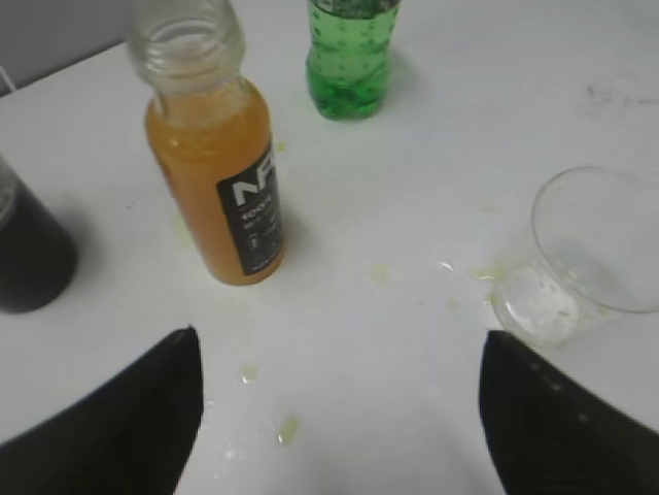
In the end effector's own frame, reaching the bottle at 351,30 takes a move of 9 mm right, 78 mm up and 234 mm forward.
